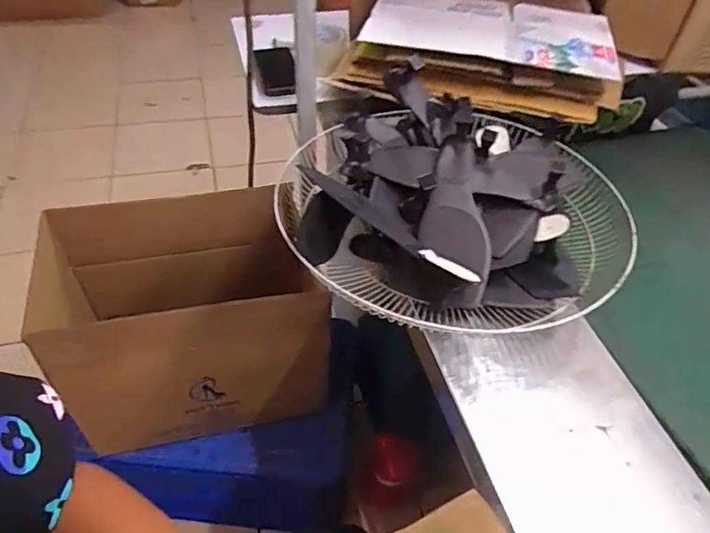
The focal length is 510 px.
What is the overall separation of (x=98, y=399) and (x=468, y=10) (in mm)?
946

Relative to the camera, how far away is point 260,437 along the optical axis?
1.003m

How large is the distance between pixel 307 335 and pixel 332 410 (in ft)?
0.781

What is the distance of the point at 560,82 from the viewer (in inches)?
32.62

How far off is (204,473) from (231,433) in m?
0.087

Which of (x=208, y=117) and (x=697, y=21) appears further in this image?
(x=208, y=117)

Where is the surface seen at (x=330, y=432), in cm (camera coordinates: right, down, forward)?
(-4.8, 32.8, 100.1)

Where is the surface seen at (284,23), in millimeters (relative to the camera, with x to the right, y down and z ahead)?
(-151, -512, 1103)

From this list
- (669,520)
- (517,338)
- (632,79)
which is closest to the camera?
(669,520)

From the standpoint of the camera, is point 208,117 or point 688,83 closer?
point 688,83

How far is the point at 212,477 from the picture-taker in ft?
3.161

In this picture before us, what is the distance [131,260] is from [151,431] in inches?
13.05

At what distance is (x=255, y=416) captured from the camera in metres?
0.988

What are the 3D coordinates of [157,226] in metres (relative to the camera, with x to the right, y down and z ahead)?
(-0.377, -0.075, 0.974)

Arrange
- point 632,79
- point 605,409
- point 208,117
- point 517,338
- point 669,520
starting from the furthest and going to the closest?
point 208,117
point 632,79
point 517,338
point 605,409
point 669,520

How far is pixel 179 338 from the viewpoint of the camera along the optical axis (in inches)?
31.27

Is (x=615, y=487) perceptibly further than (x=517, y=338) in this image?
No

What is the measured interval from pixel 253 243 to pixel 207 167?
123.1 centimetres

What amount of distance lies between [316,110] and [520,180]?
0.433 m

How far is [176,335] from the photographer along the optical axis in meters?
0.787

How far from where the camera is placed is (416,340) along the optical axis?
0.564 meters

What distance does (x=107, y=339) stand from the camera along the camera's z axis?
756 millimetres

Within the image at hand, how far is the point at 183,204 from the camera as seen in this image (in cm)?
94.9
